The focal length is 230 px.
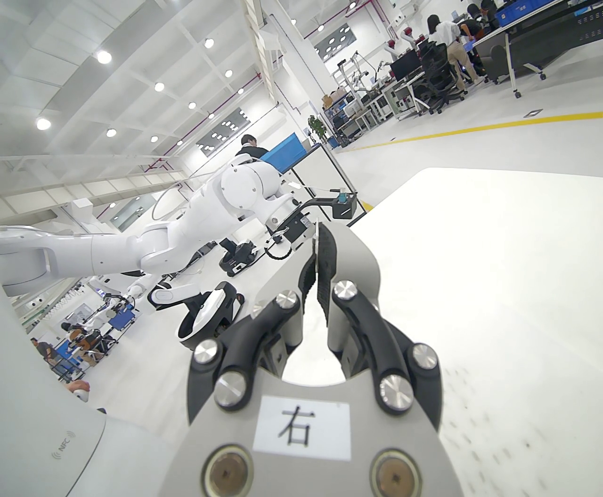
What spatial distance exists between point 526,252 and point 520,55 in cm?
362.8

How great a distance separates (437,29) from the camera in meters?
3.509

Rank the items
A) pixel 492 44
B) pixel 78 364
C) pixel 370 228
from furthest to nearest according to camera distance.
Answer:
pixel 78 364, pixel 492 44, pixel 370 228

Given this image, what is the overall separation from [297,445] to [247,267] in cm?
369.7

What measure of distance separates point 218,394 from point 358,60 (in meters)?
7.603

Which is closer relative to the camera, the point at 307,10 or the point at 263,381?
the point at 263,381

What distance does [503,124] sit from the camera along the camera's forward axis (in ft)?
7.031

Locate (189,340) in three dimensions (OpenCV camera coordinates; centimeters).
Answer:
(-97.3, 92.5, 184.6)

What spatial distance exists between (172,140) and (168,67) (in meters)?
2.280

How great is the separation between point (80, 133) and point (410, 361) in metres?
6.540

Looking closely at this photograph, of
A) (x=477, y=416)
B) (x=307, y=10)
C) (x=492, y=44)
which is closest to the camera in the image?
(x=477, y=416)

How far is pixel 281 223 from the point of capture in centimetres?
45.3

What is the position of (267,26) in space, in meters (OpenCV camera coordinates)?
(-0.809, -4.617, 4.822)

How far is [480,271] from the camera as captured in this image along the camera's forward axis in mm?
301

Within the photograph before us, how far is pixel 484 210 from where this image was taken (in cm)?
38.4

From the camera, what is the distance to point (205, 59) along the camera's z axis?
15.820ft

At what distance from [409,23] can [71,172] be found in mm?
8956

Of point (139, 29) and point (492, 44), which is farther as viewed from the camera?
point (139, 29)

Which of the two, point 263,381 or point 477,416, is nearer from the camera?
point 263,381

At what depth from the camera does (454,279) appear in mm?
320

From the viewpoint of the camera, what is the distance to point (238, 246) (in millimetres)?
3684

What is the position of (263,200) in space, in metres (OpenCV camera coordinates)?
(-0.079, -0.065, 0.456)

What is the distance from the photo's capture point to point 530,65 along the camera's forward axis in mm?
2294
